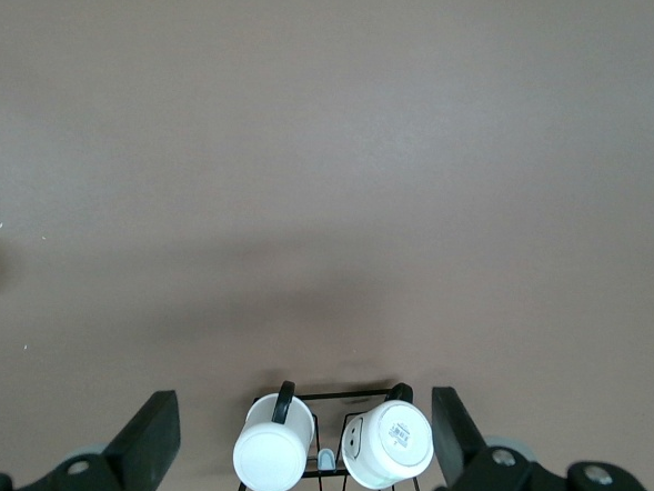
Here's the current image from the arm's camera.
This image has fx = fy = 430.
camera to the surface at (581,241) distance pls
Use cm.
around 60.0 cm
Give me the depth of the surface at (291,217). Use cm.
around 60.9 cm
Please determine how far apart the surface at (314,47) and the surface at (523,482) are. Use cm.
around 57.5 cm
depth from camera for the surface at (523,482)
Use cm.
around 9.6 cm
